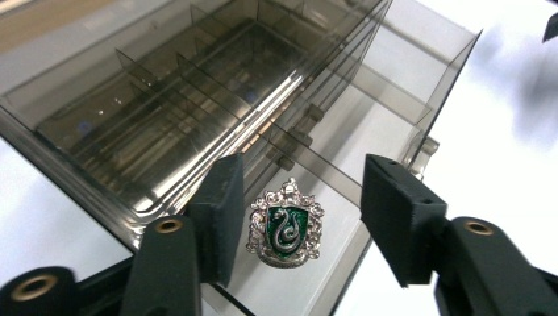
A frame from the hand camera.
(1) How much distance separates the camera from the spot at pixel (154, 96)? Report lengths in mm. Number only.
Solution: 243
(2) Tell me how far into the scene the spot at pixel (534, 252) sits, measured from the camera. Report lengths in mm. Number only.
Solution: 235
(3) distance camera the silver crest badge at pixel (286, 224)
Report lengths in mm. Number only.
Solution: 121
